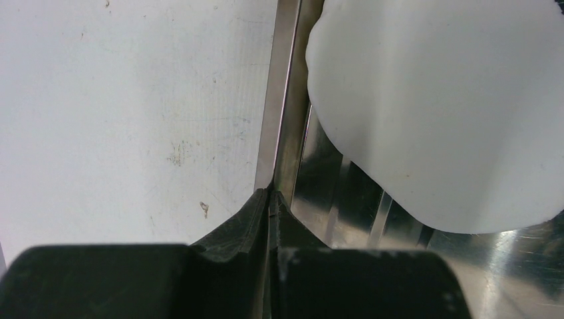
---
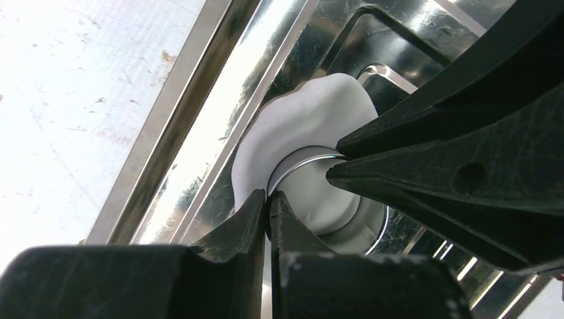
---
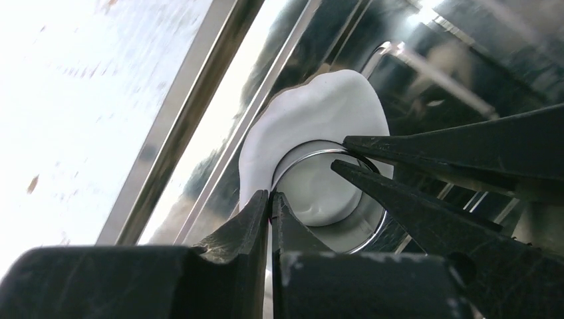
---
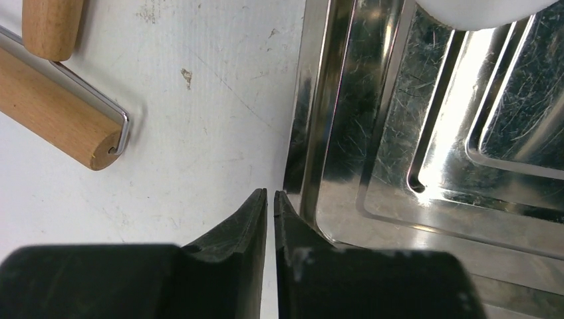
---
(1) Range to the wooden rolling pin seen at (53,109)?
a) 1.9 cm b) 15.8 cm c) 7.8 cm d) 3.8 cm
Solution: b) 15.8 cm
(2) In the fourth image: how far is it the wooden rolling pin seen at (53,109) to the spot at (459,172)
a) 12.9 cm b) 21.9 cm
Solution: b) 21.9 cm
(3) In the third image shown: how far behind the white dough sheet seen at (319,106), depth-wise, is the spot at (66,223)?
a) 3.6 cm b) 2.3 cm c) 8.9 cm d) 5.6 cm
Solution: a) 3.6 cm
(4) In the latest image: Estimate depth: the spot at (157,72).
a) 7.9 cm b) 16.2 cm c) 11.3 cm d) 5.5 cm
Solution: b) 16.2 cm
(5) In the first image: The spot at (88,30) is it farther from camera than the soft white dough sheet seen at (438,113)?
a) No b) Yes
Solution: b) Yes
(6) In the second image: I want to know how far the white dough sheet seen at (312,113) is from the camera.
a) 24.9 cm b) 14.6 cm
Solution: b) 14.6 cm
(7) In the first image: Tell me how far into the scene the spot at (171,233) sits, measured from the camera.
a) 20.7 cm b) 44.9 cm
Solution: a) 20.7 cm
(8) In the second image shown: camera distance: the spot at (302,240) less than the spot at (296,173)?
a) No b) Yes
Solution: b) Yes
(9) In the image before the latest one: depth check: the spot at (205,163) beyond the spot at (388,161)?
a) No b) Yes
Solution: b) Yes
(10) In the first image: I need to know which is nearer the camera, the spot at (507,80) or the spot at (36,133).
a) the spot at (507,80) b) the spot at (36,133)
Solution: a) the spot at (507,80)
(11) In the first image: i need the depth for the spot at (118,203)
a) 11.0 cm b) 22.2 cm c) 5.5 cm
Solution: b) 22.2 cm
